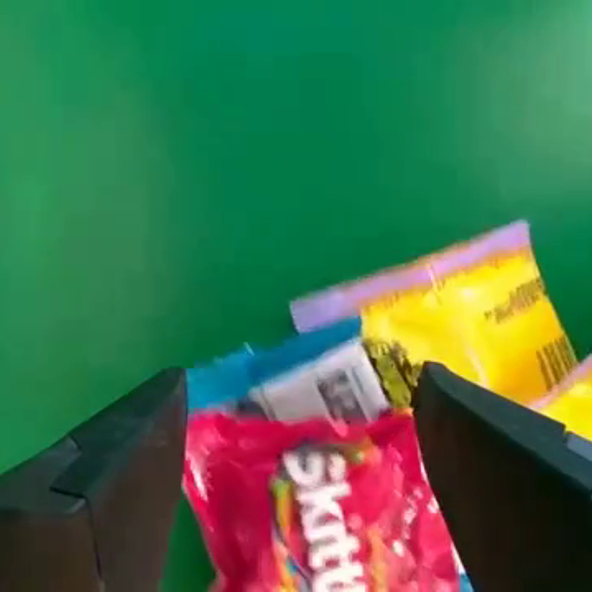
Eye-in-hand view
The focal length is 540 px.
Looking down the gripper's axis, the fingertips are behind the red packet at pixel 316,492 by 1.0cm.
The lateral and vertical move bringing the gripper in line with the red packet at pixel 316,492 is 0.4cm to the right and 3.5cm down.
